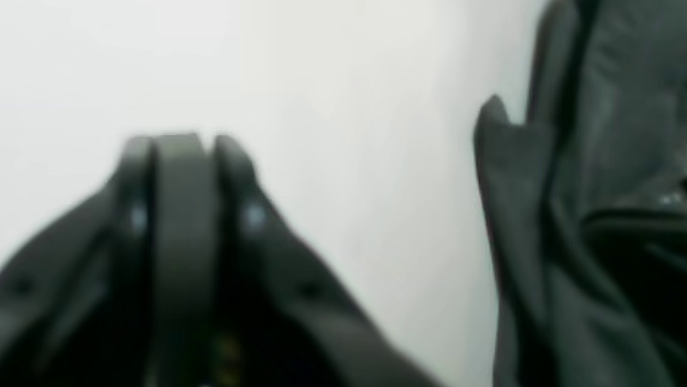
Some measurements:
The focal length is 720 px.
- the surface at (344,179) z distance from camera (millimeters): 236
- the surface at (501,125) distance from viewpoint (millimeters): 314
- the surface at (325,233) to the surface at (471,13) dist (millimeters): 119
